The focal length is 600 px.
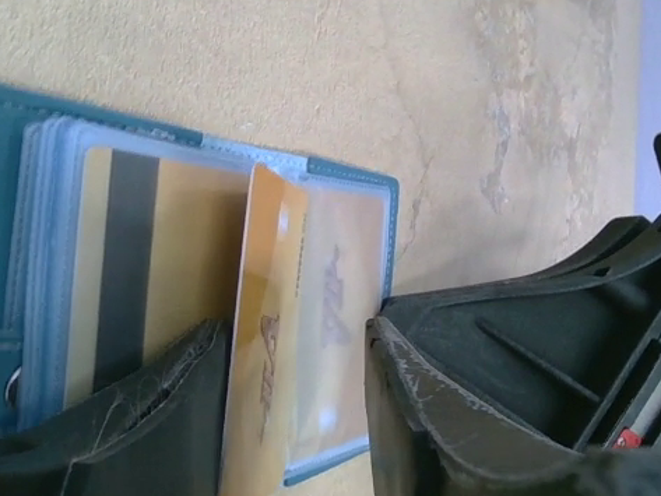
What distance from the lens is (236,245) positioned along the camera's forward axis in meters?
0.154

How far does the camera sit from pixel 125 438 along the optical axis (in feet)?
0.245

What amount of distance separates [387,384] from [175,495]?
0.037m

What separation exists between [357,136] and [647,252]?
11.1 cm

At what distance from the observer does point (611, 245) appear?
23.8 centimetres

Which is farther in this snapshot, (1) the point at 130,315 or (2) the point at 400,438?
(1) the point at 130,315

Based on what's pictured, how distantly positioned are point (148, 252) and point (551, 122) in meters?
0.323

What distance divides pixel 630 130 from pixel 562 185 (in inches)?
8.52

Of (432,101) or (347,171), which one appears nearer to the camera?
(347,171)

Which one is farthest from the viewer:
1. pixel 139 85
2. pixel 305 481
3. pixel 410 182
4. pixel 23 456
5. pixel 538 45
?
pixel 538 45

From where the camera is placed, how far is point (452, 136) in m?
0.276

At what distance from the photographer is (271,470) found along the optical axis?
0.168m

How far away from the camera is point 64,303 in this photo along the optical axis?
11.8 centimetres

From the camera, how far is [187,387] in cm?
9.8

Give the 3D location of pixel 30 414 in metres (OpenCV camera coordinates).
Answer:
(-0.058, 0.032, 0.115)

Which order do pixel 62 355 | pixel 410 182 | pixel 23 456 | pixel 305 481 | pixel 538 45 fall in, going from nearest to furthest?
1. pixel 23 456
2. pixel 62 355
3. pixel 305 481
4. pixel 410 182
5. pixel 538 45

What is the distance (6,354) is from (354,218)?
120 mm

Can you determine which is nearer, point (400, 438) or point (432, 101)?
point (400, 438)

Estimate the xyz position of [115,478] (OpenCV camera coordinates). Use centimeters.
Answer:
(-2.3, 2.5, 6.5)

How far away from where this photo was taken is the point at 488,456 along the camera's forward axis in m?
0.069

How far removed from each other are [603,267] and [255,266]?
135mm

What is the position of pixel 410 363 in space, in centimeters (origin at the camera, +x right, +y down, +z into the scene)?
(1.4, 2.1, 10.9)

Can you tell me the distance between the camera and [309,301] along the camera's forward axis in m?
0.186
